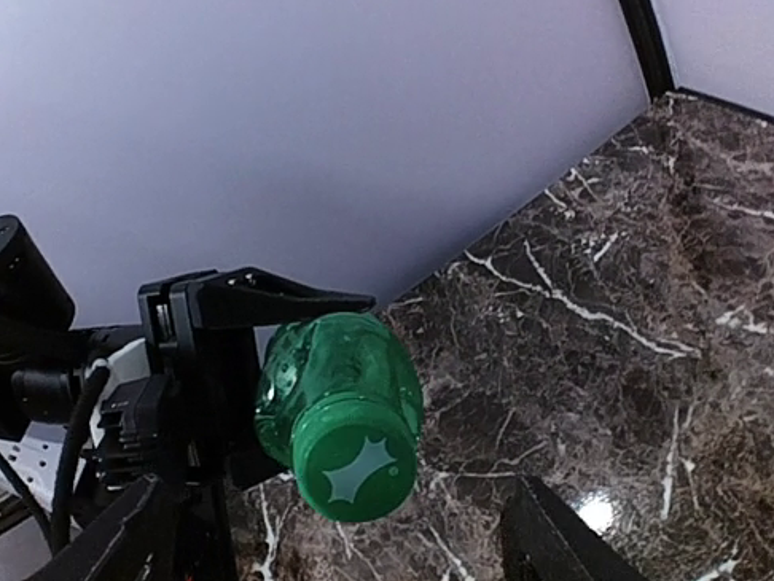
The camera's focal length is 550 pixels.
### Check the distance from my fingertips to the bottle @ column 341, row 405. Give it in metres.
0.035

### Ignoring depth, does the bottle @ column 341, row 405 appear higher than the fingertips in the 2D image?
yes

